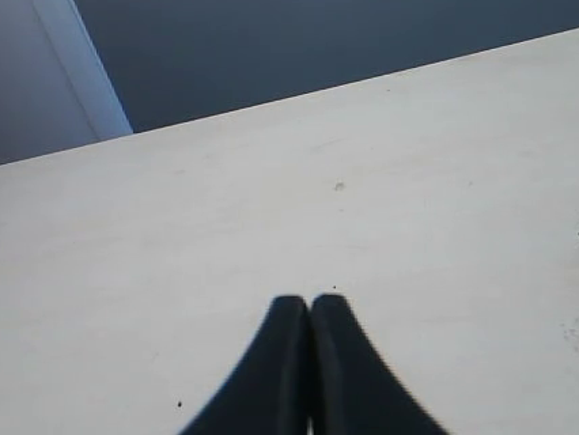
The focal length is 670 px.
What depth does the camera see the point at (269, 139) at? That's 0.640 metres.
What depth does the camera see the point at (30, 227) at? That's 0.617 metres.
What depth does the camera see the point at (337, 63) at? That's 0.998 metres.
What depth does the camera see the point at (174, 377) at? That's 0.410 metres.
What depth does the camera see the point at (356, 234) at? That's 0.479 metres.
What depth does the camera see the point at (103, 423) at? That's 0.394 metres.
